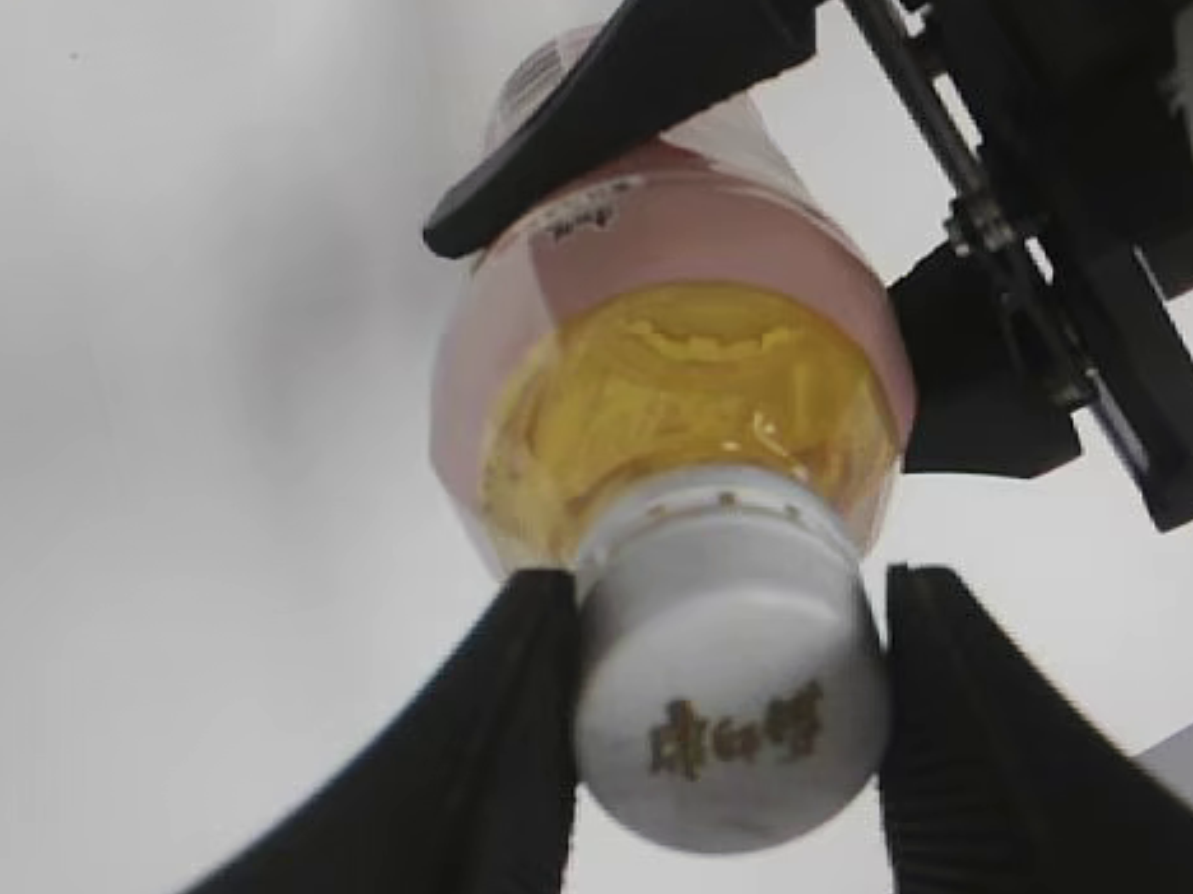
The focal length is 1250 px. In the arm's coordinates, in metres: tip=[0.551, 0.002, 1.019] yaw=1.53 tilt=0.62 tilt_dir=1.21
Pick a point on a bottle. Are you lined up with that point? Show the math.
Bottle: pixel (692, 355)
Where the gripper would land if it went straight down: (106, 14)
Offset right in the image ≈ 0.011 m
Offset up in the image ≈ 0.019 m, ignoring height (the point only appears below the landing spot because of the viewpoint)
Image right, in the arm's axes = (cos(yaw), sin(yaw)) = (cos(1.53), sin(1.53)) = (0.041, 0.999)
Image up, in the arm's axes = (-sin(yaw), cos(yaw)) = (-0.999, 0.041)
Move = offset right × image right + offset up × image up = 0.011 × (0.041, 0.999) + 0.019 × (-0.999, 0.041) = (-0.019, 0.012) m
Goal = tip + move = (0.551, 0.002) + (-0.019, 0.012) = (0.532, 0.014) m
Distance to move = √((-0.019)² + 0.012²) = 0.022 m
Lined up (within 0.02 m)? 0.022 ≥ 0.02, so no
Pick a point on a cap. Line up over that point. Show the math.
Cap: pixel (732, 711)
Where the gripper would land if it went straight down: (106, 14)
Offset right in the image ≈ -0.008 m, ignoring height (the point only appears right of the landing spot because of the viewpoint)
Offset up in the image ≈ 0.012 m, ignoring height (the point only appears below the landing spot because of the viewpoint)
Image right, in the arm's axes = (cos(yaw), sin(yaw)) = (cos(1.53), sin(1.53)) = (0.041, 0.999)
Image up, in the arm's axes = (-sin(yaw), cos(yaw)) = (-0.999, 0.041)
Move = offset right × image right + offset up × image up = -0.008 × (0.041, 0.999) + 0.012 × (-0.999, 0.041) = (-0.012, -0.008) m
Goal = tip + move = (0.551, 0.002) + (-0.012, -0.008) = (0.539, -0.006) m
Distance to move = √((-0.012)² + (-0.008)²) = 0.014 m
Lined up already (within 0.02 m)? 0.014 < 0.02, so yes
